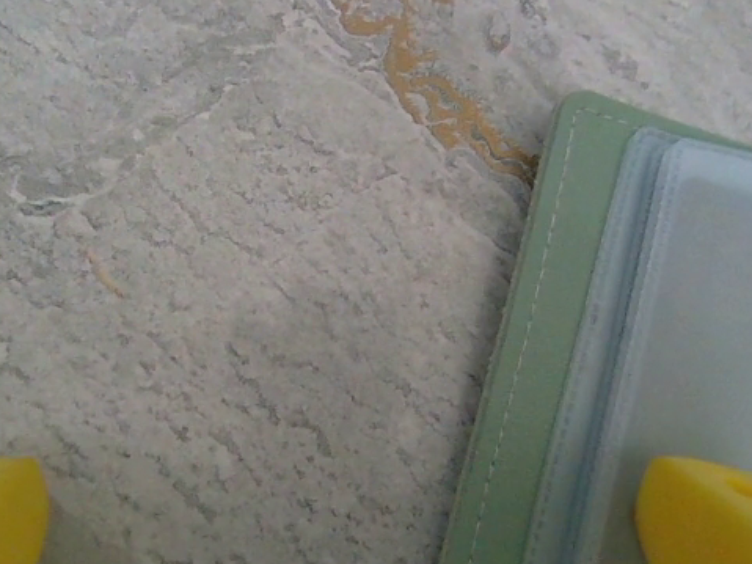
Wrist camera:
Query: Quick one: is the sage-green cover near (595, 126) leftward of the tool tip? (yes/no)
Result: no
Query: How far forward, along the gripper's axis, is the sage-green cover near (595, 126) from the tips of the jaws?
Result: 3 cm
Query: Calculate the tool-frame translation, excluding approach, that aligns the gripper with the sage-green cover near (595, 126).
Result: right: 4 cm and up: 5 cm
